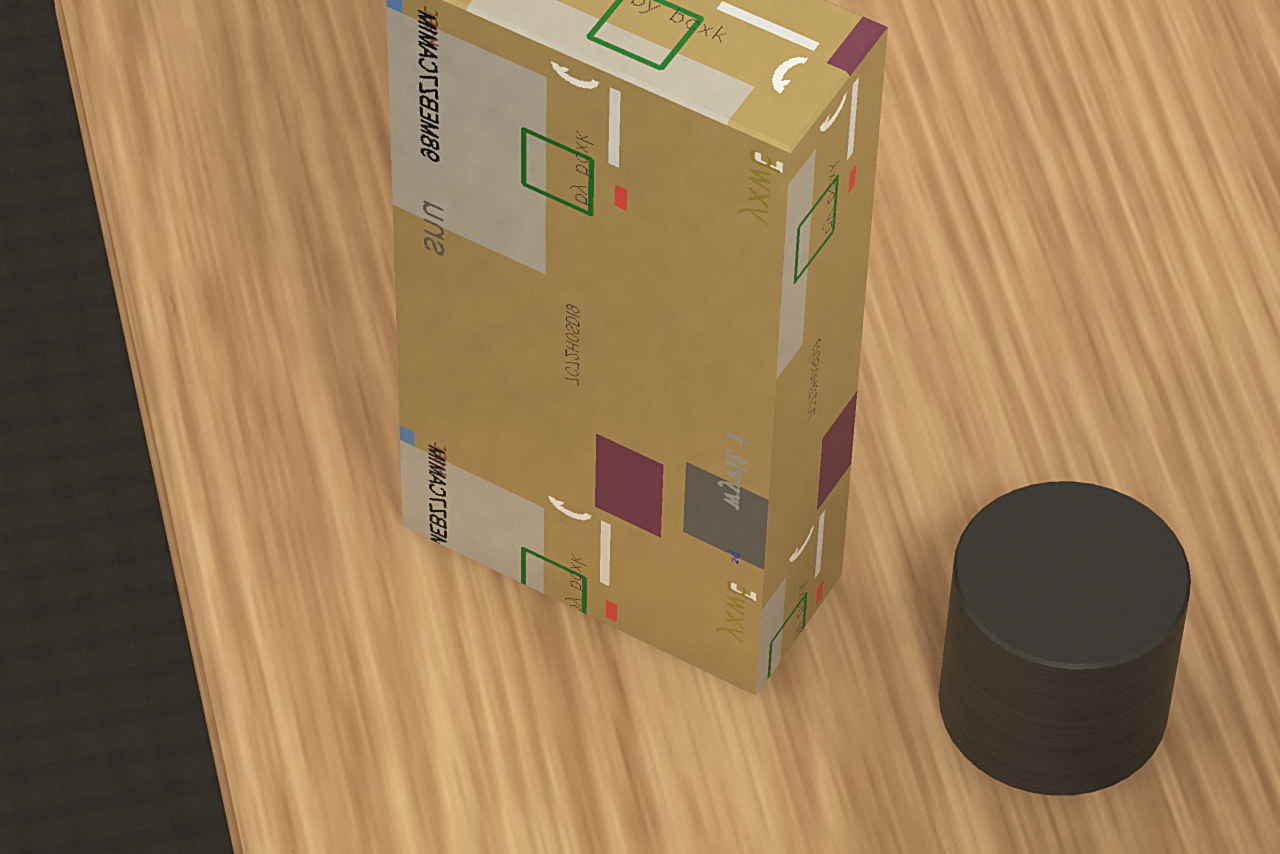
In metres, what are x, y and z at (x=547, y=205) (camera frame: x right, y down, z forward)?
(-0.018, -0.042, 0.916)

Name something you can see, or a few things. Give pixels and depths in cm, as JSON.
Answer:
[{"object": "box", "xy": [636, 302], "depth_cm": 92.3}]

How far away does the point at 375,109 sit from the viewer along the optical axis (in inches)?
43.27

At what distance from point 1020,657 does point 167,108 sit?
26.4 cm

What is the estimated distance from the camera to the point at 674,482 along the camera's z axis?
0.958m

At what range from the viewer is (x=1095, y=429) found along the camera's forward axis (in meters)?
1.043

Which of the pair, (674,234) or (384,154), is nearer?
(674,234)

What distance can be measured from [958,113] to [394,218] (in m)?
0.200

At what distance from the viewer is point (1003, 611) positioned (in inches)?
37.60

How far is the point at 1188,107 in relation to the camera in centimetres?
110.4

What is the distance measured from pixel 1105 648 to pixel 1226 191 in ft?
0.570

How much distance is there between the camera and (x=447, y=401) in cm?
98.0

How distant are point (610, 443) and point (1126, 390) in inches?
5.68

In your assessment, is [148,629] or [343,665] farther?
[148,629]

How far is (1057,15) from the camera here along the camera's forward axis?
3.681 feet

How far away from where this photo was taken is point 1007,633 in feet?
3.122

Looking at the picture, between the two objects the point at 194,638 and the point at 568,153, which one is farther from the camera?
the point at 194,638

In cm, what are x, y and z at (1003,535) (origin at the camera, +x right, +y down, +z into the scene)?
(7.3, 2.2, 96.7)
